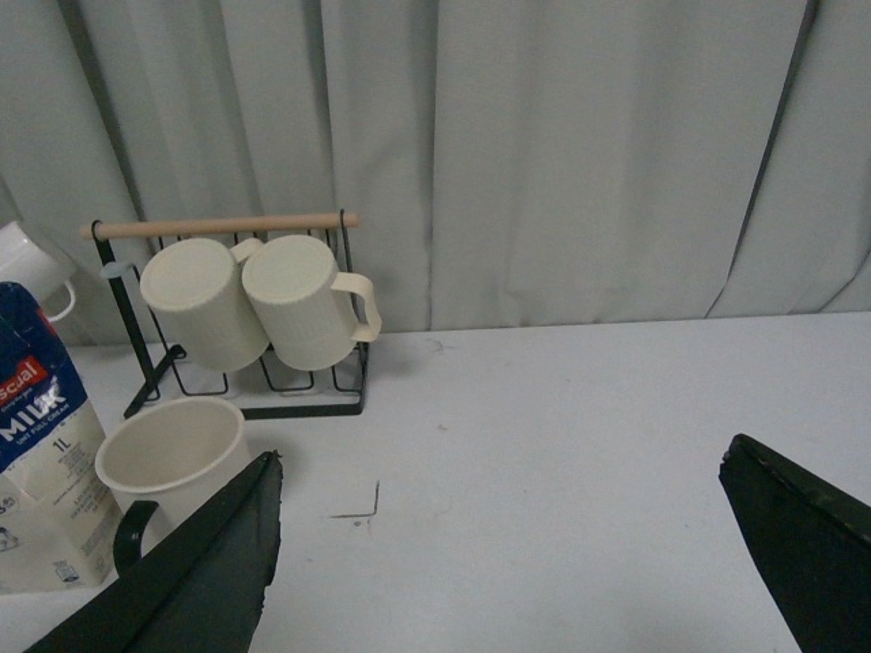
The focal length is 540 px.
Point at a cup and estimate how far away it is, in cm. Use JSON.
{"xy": [294, 285], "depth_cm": 41.9}
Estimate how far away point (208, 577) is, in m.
0.073
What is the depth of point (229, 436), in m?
0.393
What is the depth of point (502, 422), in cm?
50.2
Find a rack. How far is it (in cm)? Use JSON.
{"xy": [291, 395], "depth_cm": 53.5}
